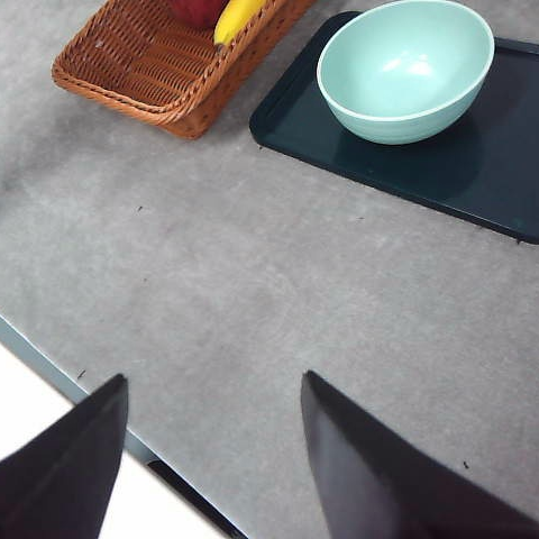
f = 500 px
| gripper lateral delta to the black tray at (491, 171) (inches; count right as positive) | 8 |
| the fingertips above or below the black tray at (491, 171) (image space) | below |
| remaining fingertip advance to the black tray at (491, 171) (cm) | 26 |
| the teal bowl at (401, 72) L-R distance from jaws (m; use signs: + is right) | 0.16 |
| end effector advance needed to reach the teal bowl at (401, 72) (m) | 0.35 |
